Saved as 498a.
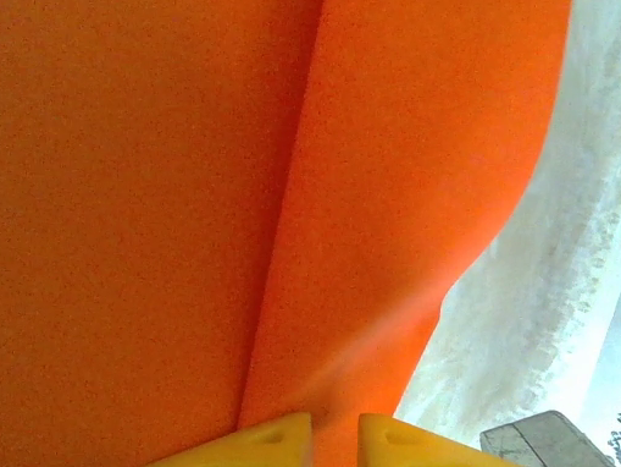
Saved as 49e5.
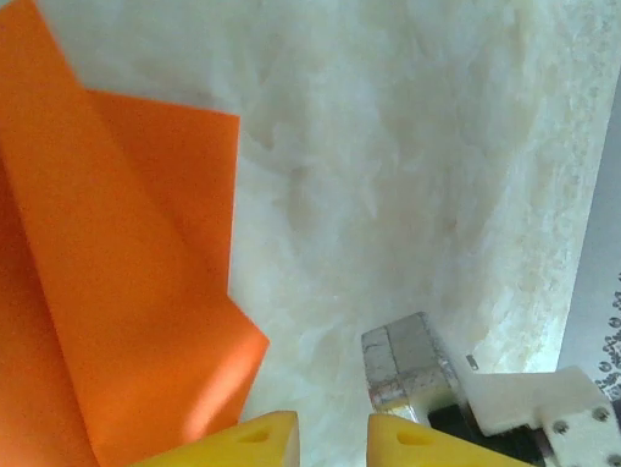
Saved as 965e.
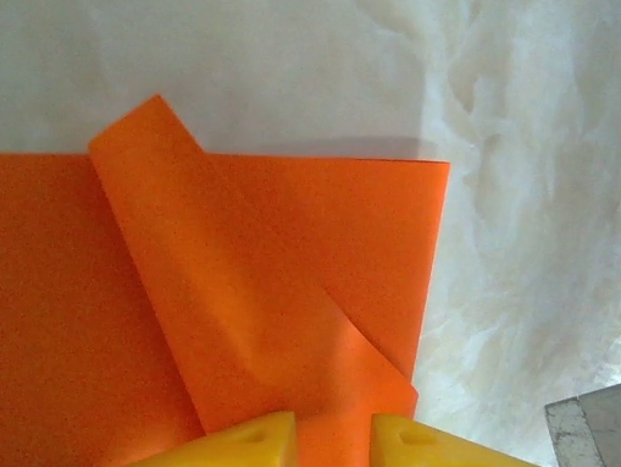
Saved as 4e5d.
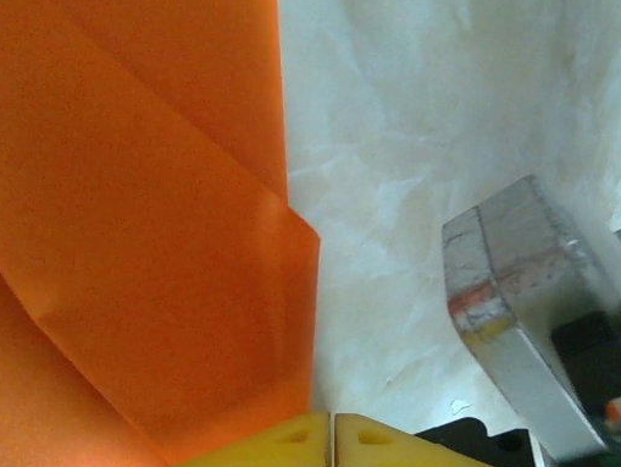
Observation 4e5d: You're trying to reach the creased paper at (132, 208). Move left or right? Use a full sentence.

The side of the gripper that the creased paper at (132, 208) is on is the left.

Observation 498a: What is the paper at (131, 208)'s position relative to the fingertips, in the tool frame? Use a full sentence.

The displacement from the fingertips to the paper at (131, 208) in the end-effector frame is 2 cm left, 5 cm up and 1 cm back.

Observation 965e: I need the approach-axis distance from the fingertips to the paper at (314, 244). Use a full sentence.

The paper at (314, 244) lies ahead of the gripper tips, along the gripper axis, by 1 cm.

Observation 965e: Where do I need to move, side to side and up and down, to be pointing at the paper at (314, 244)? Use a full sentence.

In the plane at right angles to the fingers, the tool must move to align with the paper at (314, 244) by 0 cm left and 4 cm up.

